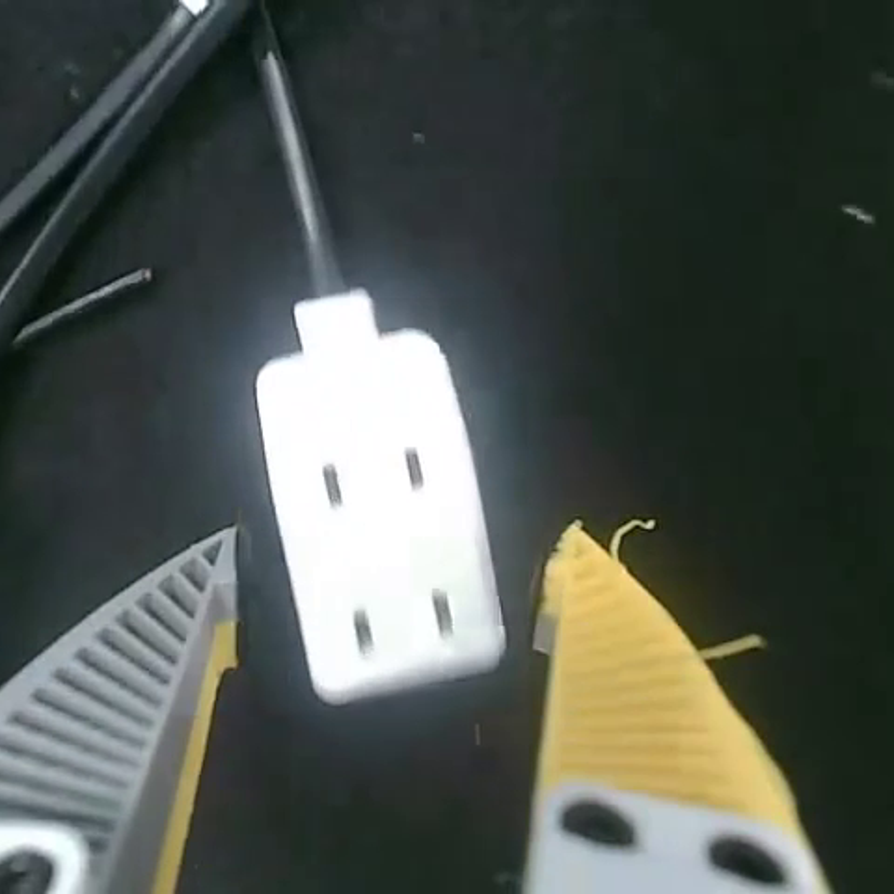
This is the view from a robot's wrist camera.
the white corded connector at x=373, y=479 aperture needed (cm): 2.9
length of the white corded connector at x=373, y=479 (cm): 5.8
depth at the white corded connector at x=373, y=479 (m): 0.120
